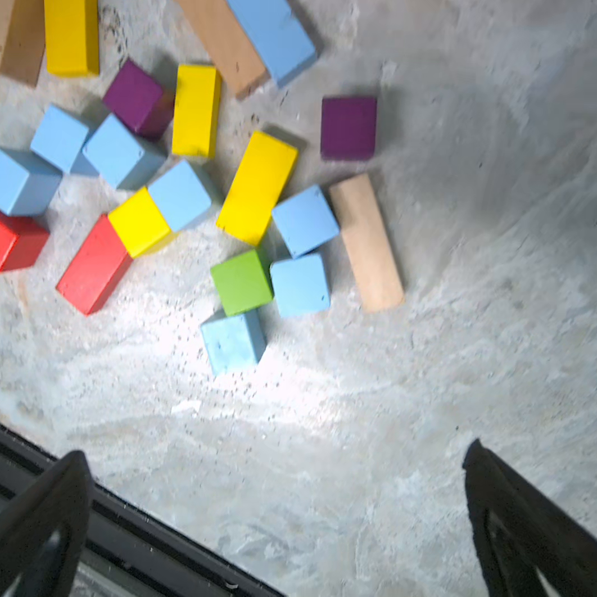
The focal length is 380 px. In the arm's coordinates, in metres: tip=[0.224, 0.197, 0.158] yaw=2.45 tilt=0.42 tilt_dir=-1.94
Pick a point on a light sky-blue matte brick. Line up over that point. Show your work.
Light sky-blue matte brick: pixel (268, 22)
Going straight down, the gripper lands at: (303, 321)
Offset right in the picture: about -0.022 m
Offset up in the picture: about 0.169 m
Picture right, in the arm's axes = (cos(yaw), sin(yaw)) = (cos(2.45), sin(2.45)) = (-0.770, 0.638)
Picture up, in the arm's axes = (-sin(yaw), cos(yaw)) = (-0.638, -0.770)
Move = offset right * picture right + offset up * picture up = -0.022 * (-0.770, 0.638) + 0.169 * (-0.638, -0.770) = (-0.091, -0.144) m
Target = tip + move = (0.224, 0.197) + (-0.091, -0.144) = (0.133, 0.053) m
Distance to move = sqrt((-0.091)^2 + (-0.144)^2) = 0.170 m
Already lined up (within 0.02 m)? 0.170 >= 0.02, so no
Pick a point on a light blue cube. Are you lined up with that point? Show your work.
Light blue cube: pixel (18, 181)
Going straight down, the gripper lands at: (303, 321)
Offset right in the picture: about -0.176 m
Offset up in the picture: about 0.083 m
Picture right, in the arm's axes = (cos(yaw), sin(yaw)) = (cos(2.45), sin(2.45)) = (-0.770, 0.638)
Picture up, in the arm's axes = (-sin(yaw), cos(yaw)) = (-0.638, -0.770)
Move = offset right * picture right + offset up * picture up = -0.176 * (-0.770, 0.638) + 0.083 * (-0.638, -0.770) = (0.083, -0.176) m
Target = tip + move = (0.224, 0.197) + (0.083, -0.176) = (0.307, 0.021) m
Distance to move = sqrt(0.083^2 + (-0.176)^2) = 0.195 m
Lined up (within 0.02 m)? 0.195 >= 0.02, so no
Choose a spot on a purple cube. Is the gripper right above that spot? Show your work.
Purple cube: pixel (347, 127)
Going straight down, the gripper lands at: (303, 321)
Offset right in the picture: about 0.024 m
Offset up in the picture: about 0.108 m
Picture right, in the arm's axes = (cos(yaw), sin(yaw)) = (cos(2.45), sin(2.45)) = (-0.770, 0.638)
Picture up, in the arm's axes = (-sin(yaw), cos(yaw)) = (-0.638, -0.770)
Move = offset right * picture right + offset up * picture up = 0.024 * (-0.770, 0.638) + 0.108 * (-0.638, -0.770) = (-0.087, -0.068) m
Target = tip + move = (0.224, 0.197) + (-0.087, -0.068) = (0.137, 0.129) m
Distance to move = sqrt((-0.087)^2 + (-0.068)^2) = 0.110 m
Lined up (within 0.02 m)? 0.110 >= 0.02, so no
